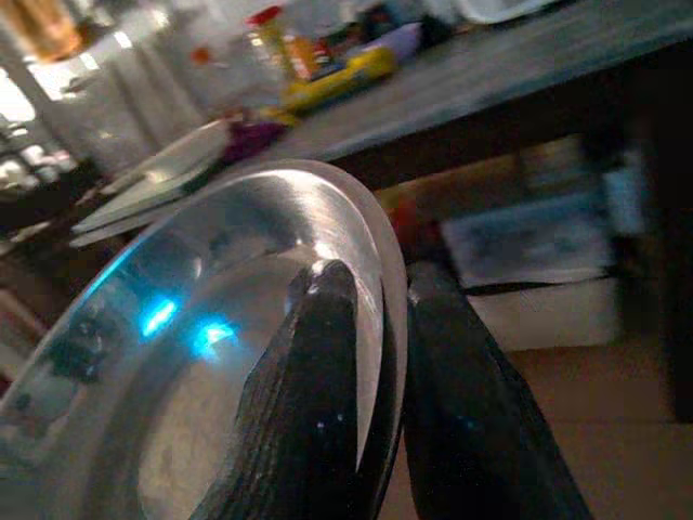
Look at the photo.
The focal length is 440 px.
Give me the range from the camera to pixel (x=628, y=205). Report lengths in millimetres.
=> 942 mm.
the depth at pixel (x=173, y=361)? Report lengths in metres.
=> 0.190 m.
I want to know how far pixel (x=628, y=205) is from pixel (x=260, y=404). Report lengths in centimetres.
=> 108.4 cm.
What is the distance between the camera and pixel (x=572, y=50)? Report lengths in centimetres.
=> 53.8 cm.
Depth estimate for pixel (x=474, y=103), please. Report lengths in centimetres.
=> 55.1 cm.
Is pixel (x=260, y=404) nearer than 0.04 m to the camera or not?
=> No.
